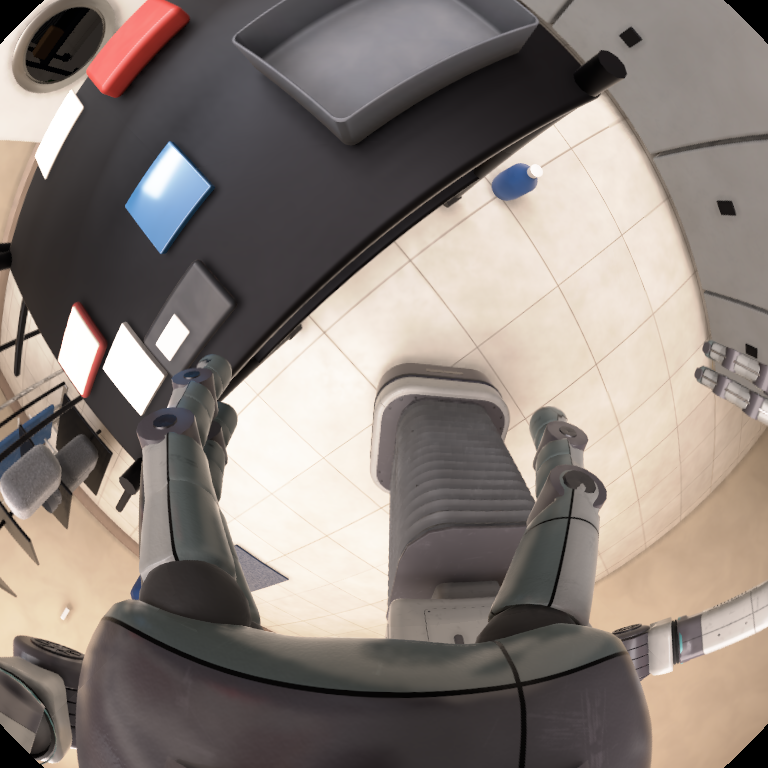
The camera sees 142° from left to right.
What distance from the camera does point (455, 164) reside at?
0.221 meters

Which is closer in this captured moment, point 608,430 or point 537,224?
point 537,224

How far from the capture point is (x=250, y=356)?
1.008 ft

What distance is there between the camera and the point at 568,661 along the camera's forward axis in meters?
0.022

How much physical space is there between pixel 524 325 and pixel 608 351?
1.540 feet

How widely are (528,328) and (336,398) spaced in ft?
2.725

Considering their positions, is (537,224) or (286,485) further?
(286,485)

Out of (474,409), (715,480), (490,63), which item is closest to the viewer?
(490,63)

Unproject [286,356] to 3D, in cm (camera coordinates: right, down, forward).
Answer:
(-39.2, -11.1, 119.9)

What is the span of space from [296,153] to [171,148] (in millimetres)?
145

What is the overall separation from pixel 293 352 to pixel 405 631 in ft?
3.432

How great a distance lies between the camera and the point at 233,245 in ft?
0.835

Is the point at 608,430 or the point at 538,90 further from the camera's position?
the point at 608,430

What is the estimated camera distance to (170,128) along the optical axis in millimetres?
195

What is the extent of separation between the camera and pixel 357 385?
4.071 feet

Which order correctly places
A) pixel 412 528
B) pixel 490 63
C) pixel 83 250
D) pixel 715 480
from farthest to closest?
pixel 715 480 → pixel 412 528 → pixel 83 250 → pixel 490 63

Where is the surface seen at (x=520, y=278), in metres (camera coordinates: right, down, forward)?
(0.515, -0.398, 1.043)

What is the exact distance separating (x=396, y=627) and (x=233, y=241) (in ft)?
1.798

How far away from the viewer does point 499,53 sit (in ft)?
0.487

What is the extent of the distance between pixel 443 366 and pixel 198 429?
1.115 m

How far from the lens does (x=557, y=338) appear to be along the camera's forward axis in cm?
112.8

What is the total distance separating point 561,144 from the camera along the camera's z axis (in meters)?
0.804

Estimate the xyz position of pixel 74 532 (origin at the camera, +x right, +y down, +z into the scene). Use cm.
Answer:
(-269.3, 129.2, 148.1)
